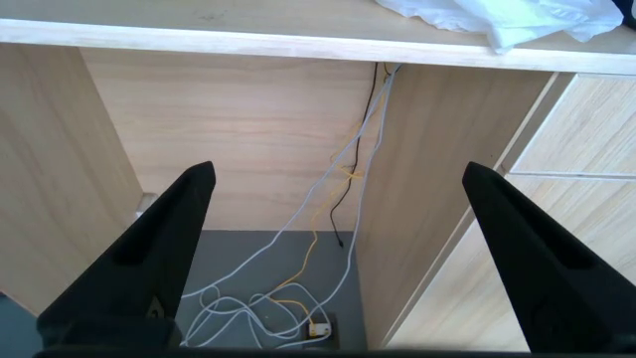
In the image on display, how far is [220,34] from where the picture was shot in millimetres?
247

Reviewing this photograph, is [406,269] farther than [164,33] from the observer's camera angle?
Yes

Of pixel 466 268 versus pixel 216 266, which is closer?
pixel 466 268

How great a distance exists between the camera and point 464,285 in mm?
608

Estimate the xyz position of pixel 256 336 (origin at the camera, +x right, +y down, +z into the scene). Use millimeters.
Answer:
(-197, 474, 1063)

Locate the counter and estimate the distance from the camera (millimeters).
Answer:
(199, 22), 261 millimeters

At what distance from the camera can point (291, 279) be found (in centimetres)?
118.1

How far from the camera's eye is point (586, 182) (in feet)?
1.30

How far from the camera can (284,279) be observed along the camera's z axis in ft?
3.88

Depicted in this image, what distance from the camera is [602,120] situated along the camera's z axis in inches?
12.94

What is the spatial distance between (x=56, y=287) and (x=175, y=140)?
0.46 meters

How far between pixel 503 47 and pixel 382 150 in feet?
2.24

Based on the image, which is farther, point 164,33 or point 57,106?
point 57,106

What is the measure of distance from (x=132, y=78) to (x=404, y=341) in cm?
95.0

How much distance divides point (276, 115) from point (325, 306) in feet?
2.12

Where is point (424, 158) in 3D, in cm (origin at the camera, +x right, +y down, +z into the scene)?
(20.2, -5.3, 64.5)

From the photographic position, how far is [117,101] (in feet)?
2.91

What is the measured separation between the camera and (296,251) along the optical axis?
49.27 inches
